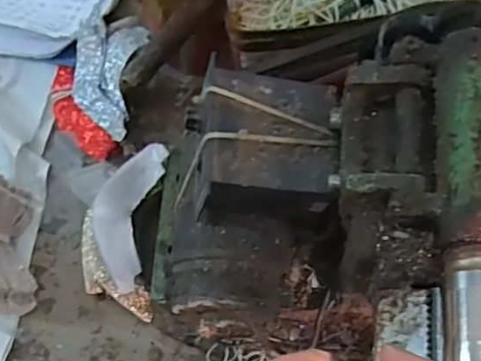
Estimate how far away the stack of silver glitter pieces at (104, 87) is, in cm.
57.8
